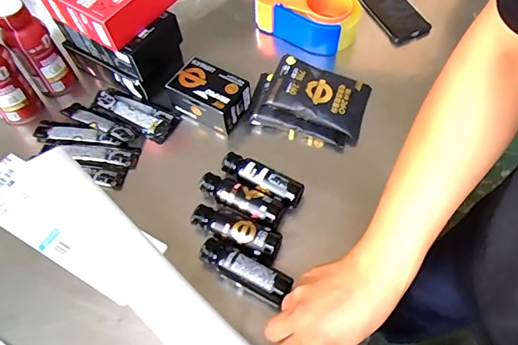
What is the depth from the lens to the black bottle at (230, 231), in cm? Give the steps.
Edge pixels: (192, 213), (278, 251)
True span across the line of sight ≈ 11.1 cm
Apparent span = √((278 − 192)² + (251 − 213)²) = 94 px
Focal length ≈ 420 px
Depth = focal length × true span / apparent span = 420 × 11.1 / 94 = 49.6 cm
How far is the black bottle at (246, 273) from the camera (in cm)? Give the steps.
Edge pixels: (201, 247), (287, 294)
True span across the line of sight ≈ 11.0 cm
Apparent span = √((287 − 201)² + (294 − 247)²) = 98 px
Depth = focal length × true span / apparent span = 420 × 11.0 / 98 = 47.1 cm
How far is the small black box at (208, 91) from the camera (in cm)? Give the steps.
Edge pixels: (173, 76), (245, 112)
True span across the line of sight ≈ 11.5 cm
Apparent span = √((245 − 173)² + (112 − 76)²) = 80 px
Depth = focal length × true span / apparent span = 420 × 11.5 / 80 = 60.4 cm
